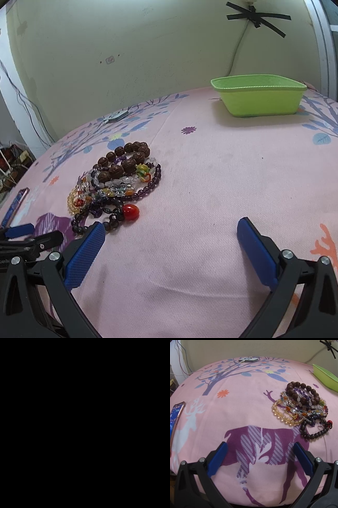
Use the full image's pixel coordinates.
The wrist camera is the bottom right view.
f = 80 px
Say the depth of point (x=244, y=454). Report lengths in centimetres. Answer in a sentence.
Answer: The estimated depth of point (x=244, y=454) from the camera is 11 centimetres.
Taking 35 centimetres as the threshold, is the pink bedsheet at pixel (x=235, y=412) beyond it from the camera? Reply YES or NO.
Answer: NO
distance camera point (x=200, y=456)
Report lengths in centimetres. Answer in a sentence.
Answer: Relative to the camera, point (x=200, y=456) sits at a depth of 11 centimetres.
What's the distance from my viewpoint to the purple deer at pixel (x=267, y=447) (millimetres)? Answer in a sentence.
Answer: The camera sees the purple deer at pixel (x=267, y=447) at a depth of 112 millimetres.
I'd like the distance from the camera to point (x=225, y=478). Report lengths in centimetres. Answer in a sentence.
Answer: From the viewpoint of this photo, point (x=225, y=478) is 9 centimetres away.
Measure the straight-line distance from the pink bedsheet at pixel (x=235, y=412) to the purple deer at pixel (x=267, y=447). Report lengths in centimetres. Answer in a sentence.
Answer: The 3D distance between the pink bedsheet at pixel (x=235, y=412) and the purple deer at pixel (x=267, y=447) comes to 8 centimetres.
